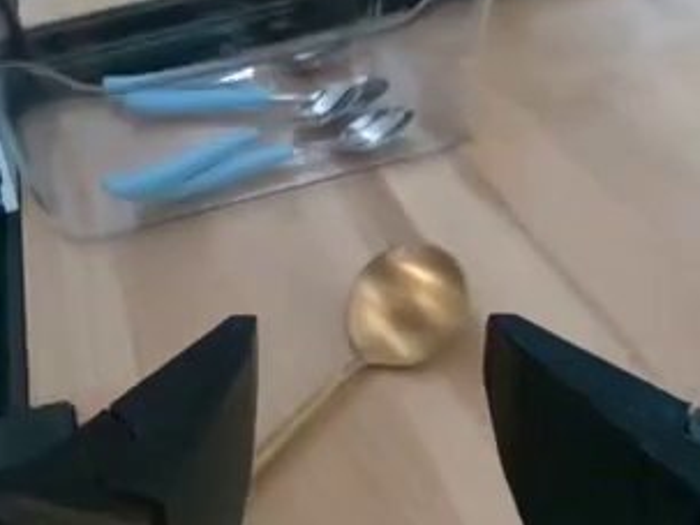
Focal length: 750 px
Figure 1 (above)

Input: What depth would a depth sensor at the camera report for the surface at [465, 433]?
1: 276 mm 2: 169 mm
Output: 1
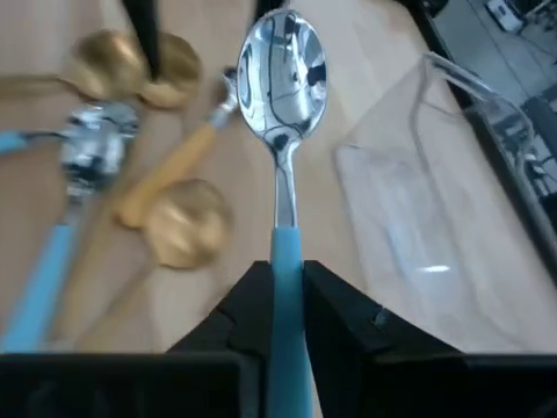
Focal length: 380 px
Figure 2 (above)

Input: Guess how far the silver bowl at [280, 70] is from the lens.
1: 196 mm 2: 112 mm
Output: 2
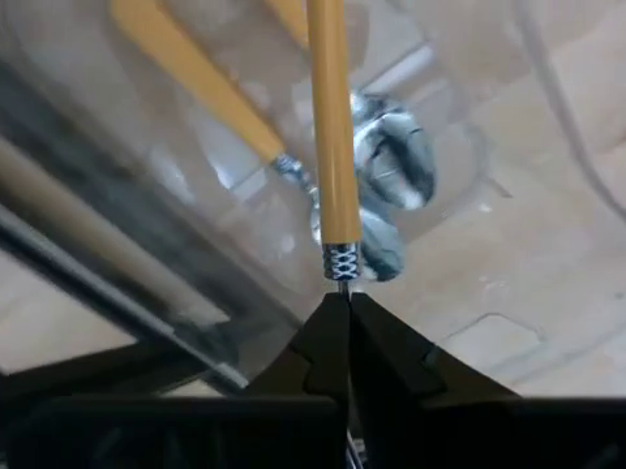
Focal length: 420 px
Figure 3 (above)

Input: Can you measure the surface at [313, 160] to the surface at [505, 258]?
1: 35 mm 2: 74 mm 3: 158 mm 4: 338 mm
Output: 3
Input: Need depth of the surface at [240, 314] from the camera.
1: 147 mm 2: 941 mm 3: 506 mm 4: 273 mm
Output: 4
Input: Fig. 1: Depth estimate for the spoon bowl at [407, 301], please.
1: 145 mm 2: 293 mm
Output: 2
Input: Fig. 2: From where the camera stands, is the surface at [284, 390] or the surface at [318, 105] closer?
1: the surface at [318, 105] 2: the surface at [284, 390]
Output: 2
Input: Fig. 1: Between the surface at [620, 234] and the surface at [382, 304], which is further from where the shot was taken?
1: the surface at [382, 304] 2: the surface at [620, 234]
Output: 2
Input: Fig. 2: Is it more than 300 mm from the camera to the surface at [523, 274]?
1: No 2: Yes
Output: 2
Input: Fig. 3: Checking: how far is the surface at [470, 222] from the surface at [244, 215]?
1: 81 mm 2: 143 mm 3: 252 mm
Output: 2
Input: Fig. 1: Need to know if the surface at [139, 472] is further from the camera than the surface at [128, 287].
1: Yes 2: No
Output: 2
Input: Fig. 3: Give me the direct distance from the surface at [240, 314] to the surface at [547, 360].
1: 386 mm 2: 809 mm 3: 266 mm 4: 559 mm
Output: 3
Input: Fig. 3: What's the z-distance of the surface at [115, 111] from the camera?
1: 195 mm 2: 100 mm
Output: 1
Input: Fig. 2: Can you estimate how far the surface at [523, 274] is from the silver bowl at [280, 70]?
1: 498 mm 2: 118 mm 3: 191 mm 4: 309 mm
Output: 1
